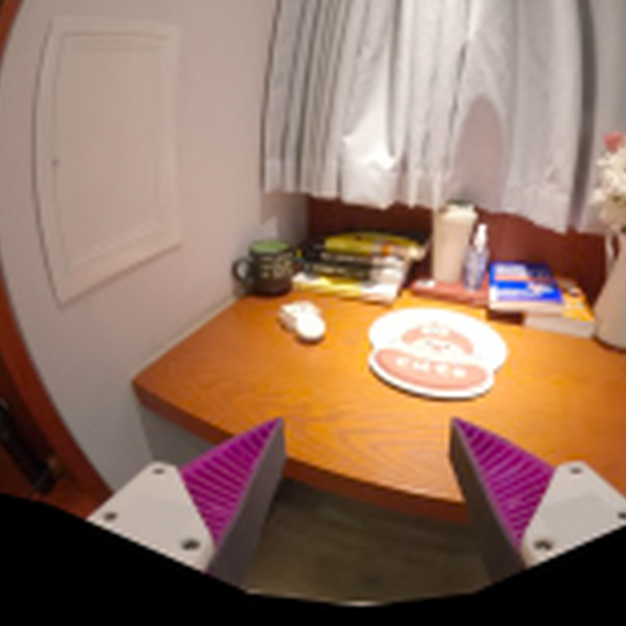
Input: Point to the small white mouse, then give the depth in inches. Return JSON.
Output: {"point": [302, 323], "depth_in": 22.2}
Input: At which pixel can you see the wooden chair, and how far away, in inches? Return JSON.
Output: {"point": null, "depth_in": null}
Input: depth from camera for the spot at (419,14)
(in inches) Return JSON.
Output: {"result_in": 16.8}
